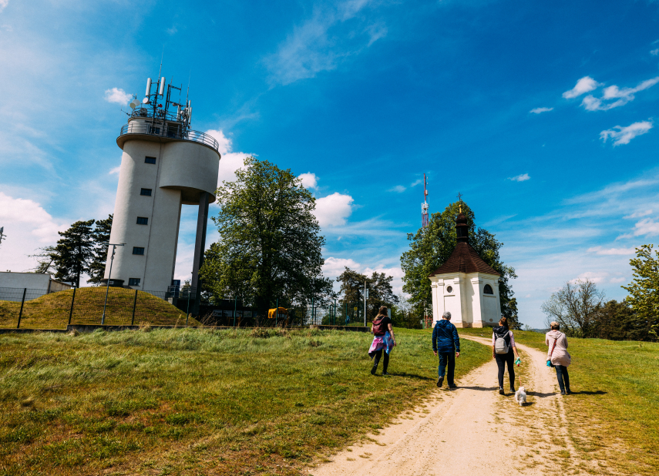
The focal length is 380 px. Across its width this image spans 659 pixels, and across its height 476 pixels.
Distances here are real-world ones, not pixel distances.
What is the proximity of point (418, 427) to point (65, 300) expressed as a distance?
86.1ft

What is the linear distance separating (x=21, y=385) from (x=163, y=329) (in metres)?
11.0

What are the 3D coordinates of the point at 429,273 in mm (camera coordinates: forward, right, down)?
(43750, 11578, 4052)

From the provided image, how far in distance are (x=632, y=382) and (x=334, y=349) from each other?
374 inches

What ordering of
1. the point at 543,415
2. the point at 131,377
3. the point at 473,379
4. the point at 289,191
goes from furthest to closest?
the point at 289,191
the point at 473,379
the point at 131,377
the point at 543,415

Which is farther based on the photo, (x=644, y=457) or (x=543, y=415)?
(x=543, y=415)

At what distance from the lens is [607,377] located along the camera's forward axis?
1153cm

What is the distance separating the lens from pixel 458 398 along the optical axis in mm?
8562

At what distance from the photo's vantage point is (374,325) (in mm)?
10484

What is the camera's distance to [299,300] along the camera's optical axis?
32781mm

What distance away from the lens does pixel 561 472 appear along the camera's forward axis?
15.3ft

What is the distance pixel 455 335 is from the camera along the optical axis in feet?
32.1

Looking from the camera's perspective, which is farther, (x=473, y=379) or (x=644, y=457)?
(x=473, y=379)

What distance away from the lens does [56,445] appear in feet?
16.3

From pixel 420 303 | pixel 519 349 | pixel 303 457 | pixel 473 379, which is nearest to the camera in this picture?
pixel 303 457

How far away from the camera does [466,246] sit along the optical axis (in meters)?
42.7

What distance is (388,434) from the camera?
6.03 meters

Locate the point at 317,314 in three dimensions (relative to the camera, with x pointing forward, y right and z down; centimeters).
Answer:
(2717, -83, 550)

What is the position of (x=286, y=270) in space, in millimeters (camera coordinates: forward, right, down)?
(31891, -3636, 2759)

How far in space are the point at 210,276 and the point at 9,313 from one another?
42.5ft

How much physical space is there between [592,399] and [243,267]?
25651 mm

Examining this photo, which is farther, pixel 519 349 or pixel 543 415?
pixel 519 349

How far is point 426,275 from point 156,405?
40.1 metres
